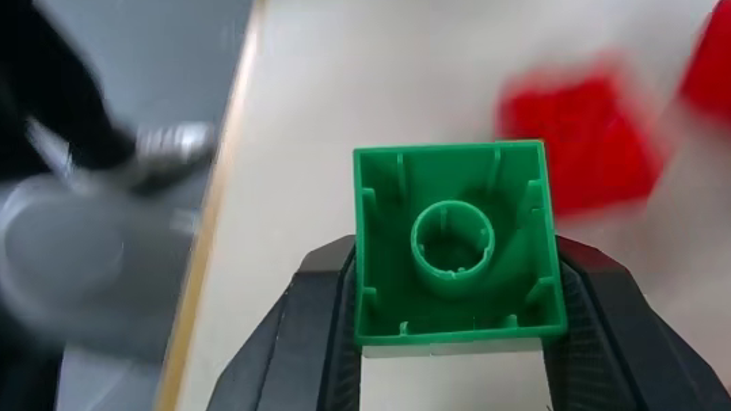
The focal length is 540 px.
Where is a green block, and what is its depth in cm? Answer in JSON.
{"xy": [449, 255], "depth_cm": 9.2}
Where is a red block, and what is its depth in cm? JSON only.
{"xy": [602, 160], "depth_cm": 12.4}
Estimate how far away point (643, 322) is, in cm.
6.7
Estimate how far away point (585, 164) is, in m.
0.123
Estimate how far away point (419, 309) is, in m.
0.084
